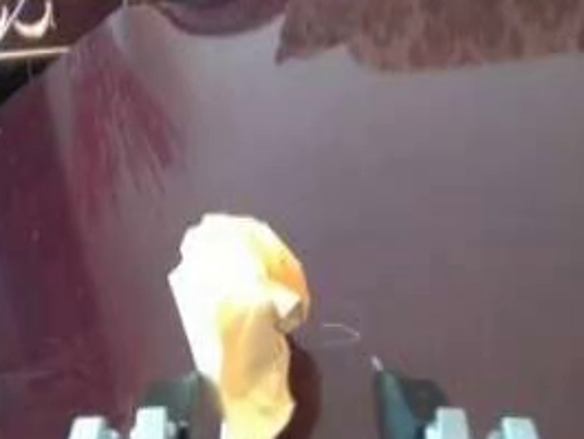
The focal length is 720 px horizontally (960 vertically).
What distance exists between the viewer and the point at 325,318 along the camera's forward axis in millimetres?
274

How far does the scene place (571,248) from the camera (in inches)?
11.06

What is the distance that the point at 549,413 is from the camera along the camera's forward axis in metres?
0.22

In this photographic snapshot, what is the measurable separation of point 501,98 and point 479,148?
1.95 inches

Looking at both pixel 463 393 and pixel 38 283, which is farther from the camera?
pixel 38 283

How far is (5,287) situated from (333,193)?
0.16m

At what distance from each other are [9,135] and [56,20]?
3.051ft

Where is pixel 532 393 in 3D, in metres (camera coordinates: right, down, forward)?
(0.075, 0.040, 0.231)

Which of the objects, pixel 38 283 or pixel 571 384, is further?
pixel 38 283

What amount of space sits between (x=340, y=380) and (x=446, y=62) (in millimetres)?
233

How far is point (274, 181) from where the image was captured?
0.36 metres

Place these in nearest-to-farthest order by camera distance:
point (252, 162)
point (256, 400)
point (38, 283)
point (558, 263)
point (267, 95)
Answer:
point (256, 400)
point (558, 263)
point (38, 283)
point (252, 162)
point (267, 95)

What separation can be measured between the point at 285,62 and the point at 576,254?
0.25 meters

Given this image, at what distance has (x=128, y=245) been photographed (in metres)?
0.34

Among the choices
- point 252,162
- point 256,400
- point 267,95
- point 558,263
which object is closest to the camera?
point 256,400

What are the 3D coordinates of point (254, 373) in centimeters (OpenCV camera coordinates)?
(-1.2, 3.6, 22.5)

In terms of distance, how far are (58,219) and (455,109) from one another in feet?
0.70

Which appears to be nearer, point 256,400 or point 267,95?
point 256,400

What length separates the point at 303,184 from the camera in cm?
35.4

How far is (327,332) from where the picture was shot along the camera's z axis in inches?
10.56

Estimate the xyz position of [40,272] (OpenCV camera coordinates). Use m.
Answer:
(-0.118, 0.019, 0.332)

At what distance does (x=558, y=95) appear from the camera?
37.9 cm

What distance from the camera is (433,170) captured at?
34.3cm
